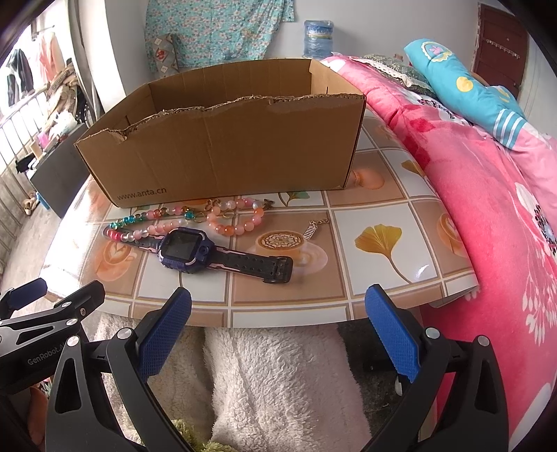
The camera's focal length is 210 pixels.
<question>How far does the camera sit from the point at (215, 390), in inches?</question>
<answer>6.1 in</answer>
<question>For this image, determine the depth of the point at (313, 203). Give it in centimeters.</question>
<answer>22.5 cm</answer>
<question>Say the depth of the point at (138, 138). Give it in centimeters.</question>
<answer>15.6 cm</answer>
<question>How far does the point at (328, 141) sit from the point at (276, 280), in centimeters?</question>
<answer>13.2 cm</answer>
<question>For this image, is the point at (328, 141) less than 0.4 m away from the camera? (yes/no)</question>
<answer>yes</answer>
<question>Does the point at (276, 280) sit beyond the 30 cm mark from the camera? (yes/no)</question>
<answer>no</answer>
